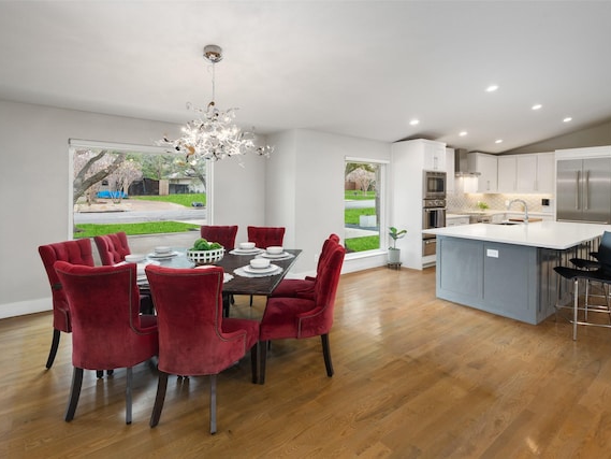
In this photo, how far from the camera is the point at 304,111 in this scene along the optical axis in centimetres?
470

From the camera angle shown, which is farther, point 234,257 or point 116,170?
point 116,170

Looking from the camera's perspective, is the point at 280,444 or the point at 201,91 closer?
the point at 280,444

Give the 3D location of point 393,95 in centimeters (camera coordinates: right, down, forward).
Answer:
(116, -176, 451)

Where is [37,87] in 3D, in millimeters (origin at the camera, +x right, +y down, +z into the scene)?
(-2680, -1417, 3532)

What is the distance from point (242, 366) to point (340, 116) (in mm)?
3715

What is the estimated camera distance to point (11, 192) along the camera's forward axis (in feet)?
13.0

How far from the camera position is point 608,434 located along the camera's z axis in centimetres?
193

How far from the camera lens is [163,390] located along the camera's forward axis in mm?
2074

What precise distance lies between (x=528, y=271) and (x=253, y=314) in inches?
119

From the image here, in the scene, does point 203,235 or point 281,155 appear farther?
point 281,155

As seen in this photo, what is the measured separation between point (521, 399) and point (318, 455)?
4.78ft

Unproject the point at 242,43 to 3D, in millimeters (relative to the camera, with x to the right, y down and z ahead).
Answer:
(-527, -1551, 2904)

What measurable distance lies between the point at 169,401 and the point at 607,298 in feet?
15.3

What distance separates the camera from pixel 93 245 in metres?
4.84

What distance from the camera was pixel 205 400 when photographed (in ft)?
7.73

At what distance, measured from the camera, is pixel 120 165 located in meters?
4.72

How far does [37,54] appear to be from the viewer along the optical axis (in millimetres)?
2944

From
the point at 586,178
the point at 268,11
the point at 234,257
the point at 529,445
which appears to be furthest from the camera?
the point at 586,178

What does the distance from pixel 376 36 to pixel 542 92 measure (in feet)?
11.2

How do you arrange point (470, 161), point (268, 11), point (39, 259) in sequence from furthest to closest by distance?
point (470, 161) > point (39, 259) > point (268, 11)

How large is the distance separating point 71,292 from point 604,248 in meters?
4.39

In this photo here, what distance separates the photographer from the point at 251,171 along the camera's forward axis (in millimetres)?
5764
